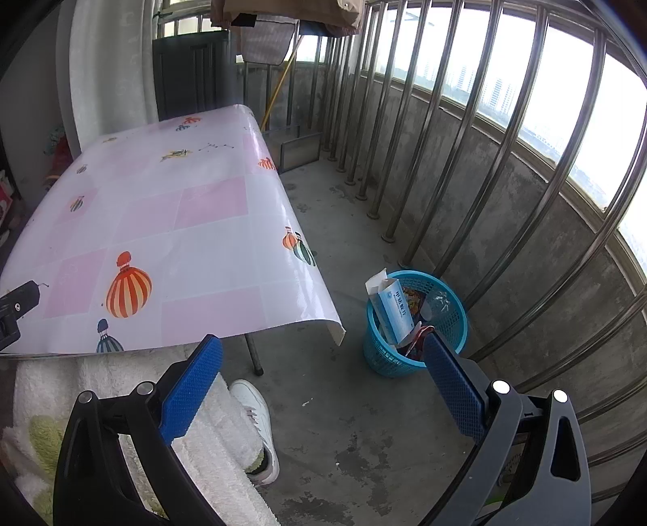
the spot at <415, 281> compared to the white shoe at <259, 421>, nearer: white shoe at <259, 421>
farther from viewpoint the blue plastic bin at <439, 291> vs the spot at <225, 81>: spot at <225, 81>
3D distance between the blue plastic bin at <439, 291> and the white shoe at <259, 421> (cm): 51
less depth (the spot at <421, 93> vs the spot at <506, 377>): spot at <506, 377>
